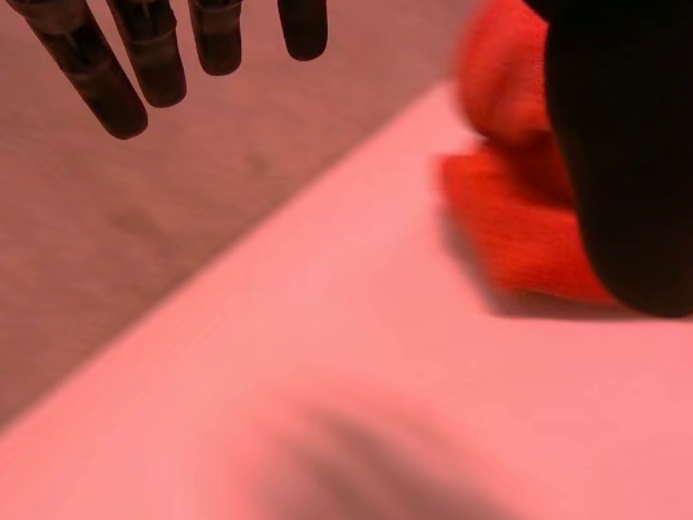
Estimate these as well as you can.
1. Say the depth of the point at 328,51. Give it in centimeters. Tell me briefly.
74.5 centimetres, roughly.
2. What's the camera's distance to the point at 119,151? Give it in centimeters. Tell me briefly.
Around 58.7 centimetres.
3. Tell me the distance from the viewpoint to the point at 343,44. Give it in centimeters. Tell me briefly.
Approximately 75.9 centimetres.
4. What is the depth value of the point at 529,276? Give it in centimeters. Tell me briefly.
30.9 centimetres or so.
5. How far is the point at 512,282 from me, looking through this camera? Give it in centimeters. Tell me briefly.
I'd estimate 31.6 centimetres.
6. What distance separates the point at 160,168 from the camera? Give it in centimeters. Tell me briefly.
The depth is 61.8 centimetres.
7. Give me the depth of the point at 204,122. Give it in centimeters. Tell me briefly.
The depth is 64.6 centimetres.
